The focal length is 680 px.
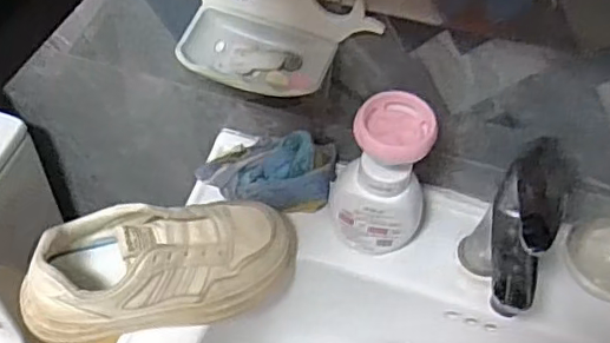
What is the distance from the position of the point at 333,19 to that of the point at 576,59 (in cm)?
19.0

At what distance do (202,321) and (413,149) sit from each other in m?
0.236

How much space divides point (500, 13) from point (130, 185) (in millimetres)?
519

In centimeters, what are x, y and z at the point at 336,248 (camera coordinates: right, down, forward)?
(3.1, 7.7, 68.7)

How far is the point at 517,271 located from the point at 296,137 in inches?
9.19

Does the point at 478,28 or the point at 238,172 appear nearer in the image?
the point at 478,28

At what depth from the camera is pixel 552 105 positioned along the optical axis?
58.7 centimetres

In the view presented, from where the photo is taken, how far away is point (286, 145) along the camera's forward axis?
0.658 m

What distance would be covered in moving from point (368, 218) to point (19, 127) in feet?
1.356

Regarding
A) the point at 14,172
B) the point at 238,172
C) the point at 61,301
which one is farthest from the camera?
the point at 14,172

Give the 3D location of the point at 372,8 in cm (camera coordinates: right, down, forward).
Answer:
(5.3, -13.1, 56.0)

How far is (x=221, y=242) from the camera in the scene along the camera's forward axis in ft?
1.920

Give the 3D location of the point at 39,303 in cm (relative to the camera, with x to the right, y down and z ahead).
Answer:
(-21.5, 10.7, 53.2)

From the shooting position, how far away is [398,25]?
0.568 m

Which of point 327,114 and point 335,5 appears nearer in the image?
point 335,5

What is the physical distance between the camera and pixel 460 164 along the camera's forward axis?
68.8 cm

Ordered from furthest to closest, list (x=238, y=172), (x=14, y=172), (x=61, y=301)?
(x=14, y=172)
(x=238, y=172)
(x=61, y=301)

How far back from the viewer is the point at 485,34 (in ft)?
1.834

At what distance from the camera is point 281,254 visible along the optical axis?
623mm

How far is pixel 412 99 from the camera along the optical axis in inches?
22.27

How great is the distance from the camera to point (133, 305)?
54.6 centimetres

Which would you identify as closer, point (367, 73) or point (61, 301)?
point (61, 301)
